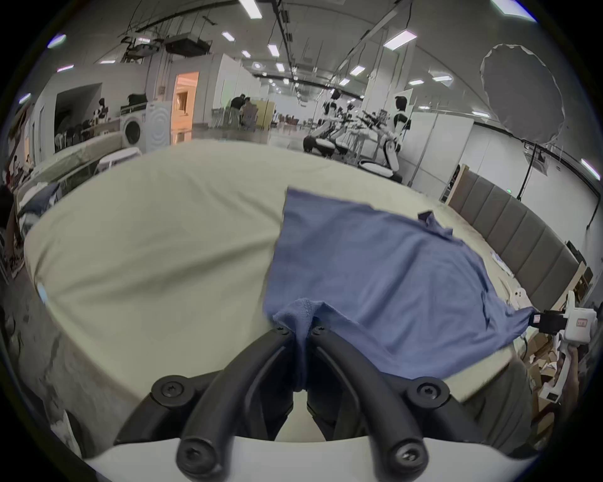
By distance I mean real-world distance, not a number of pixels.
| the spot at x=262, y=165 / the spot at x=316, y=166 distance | 10.5 inches |
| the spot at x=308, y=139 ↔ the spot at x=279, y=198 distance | 150.4 inches |
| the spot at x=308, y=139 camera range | 139.5 inches |
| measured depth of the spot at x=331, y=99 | 118.6 inches |
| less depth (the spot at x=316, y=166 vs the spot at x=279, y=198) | the spot at x=279, y=198 |
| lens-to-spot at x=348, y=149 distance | 180.7 inches |
